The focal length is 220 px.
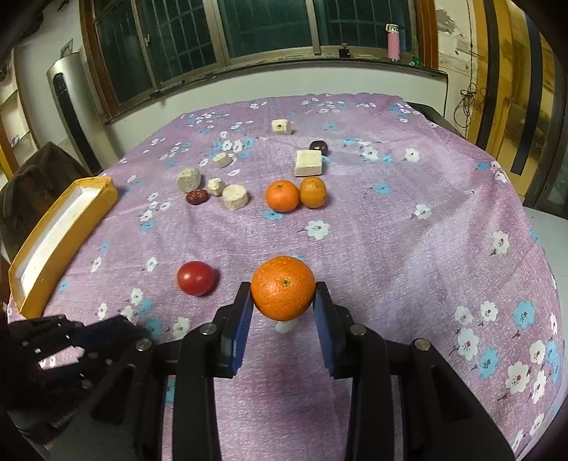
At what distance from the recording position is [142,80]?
48.18 inches

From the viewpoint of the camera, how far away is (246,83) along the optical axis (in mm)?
1113

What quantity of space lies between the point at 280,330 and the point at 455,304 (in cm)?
14.3

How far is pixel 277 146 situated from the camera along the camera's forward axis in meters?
0.313

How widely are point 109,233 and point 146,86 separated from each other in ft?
5.984

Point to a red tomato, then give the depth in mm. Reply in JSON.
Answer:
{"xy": [195, 277], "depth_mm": 162}

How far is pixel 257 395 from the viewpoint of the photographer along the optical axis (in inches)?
4.42

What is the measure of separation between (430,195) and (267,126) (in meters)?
0.350

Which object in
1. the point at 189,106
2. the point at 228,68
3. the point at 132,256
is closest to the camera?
the point at 132,256

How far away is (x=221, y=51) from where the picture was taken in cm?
104.1

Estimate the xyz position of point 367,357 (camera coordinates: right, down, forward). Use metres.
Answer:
(0.030, 0.043, 0.062)

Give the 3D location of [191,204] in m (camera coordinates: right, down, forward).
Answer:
(-0.115, -0.038, 0.261)

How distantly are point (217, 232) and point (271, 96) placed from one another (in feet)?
4.128

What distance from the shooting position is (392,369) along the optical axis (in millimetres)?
63

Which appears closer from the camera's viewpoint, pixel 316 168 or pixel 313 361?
pixel 313 361

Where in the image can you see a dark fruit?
(318, 146)

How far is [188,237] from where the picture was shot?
22.5 centimetres

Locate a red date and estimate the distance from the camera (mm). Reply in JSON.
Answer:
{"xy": [197, 196], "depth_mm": 257}

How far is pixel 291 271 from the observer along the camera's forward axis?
10.6 centimetres

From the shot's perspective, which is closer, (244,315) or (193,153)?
(244,315)
